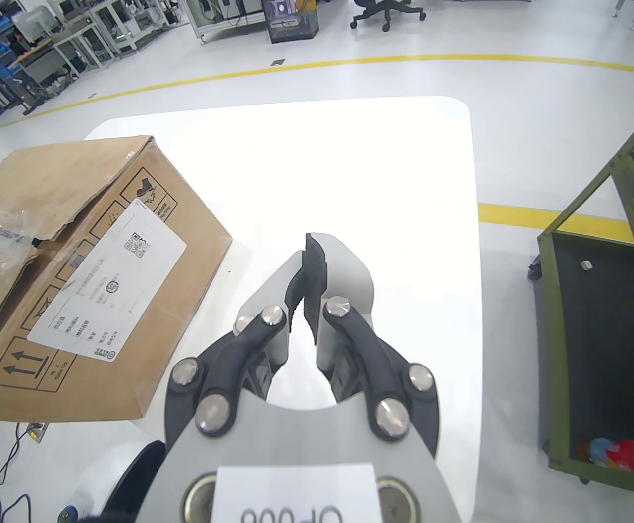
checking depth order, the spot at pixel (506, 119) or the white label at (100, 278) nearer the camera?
The white label at (100, 278).
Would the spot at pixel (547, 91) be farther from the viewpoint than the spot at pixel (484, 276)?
Yes.
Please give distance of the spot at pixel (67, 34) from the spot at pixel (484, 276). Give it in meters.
Approx. 6.12 m.
